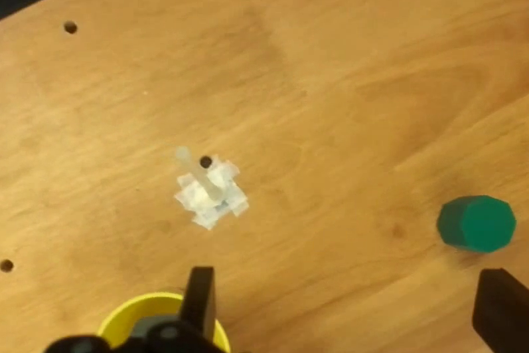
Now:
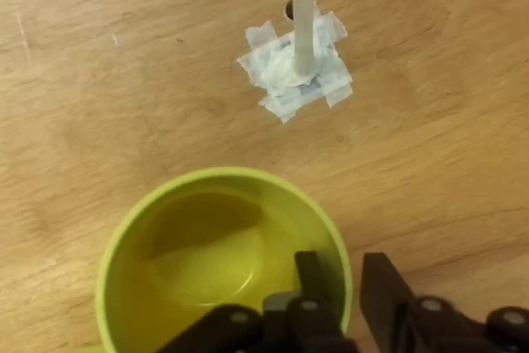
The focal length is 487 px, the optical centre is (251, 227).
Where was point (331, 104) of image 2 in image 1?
[237, 214]
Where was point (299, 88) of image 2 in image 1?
[215, 208]
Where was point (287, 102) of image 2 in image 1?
[209, 217]
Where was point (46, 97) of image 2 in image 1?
[59, 235]
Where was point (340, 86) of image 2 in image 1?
[240, 203]
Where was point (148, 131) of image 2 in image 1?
[124, 247]
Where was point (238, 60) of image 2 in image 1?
[175, 196]
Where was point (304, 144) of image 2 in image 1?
[224, 241]
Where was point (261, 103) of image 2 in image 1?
[193, 220]
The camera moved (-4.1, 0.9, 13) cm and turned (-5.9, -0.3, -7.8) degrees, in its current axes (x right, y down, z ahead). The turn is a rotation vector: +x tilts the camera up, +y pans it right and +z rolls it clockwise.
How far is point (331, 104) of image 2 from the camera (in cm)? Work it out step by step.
Match in image 1: (237, 214)
Lens distortion: small
With the camera's turn undone = (237, 214) rotated by (5.9, 0.3, 7.8) degrees = (245, 162)
Shift in x = 245 - 331 = -86 px
Pixels from centre = 245 - 251 = -6 px
Depth = (focal length × move right - pixels from centre × move ahead) / shift = (487 × (-4.1) - (-6) × 13) / (-86) = (-1996.7 - (-78)) / (-86) = -1918.7 / (-86) = 22.3 cm
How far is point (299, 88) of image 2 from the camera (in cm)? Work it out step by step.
Match in image 1: (215, 208)
Lens distortion: small
With the camera's turn undone = (215, 208) rotated by (5.9, 0.3, 7.8) degrees = (224, 153)
Shift in x = 224 - 299 = -75 px
Pixels from centre = 224 - 251 = -27 px
Depth = (focal length × move right - pixels from centre × move ahead) / shift = (487 × (-4.1) - (-27) × 13) / (-75) = (-1996.7 - (-351)) / (-75) = -1645.7 / (-75) = 21.9 cm
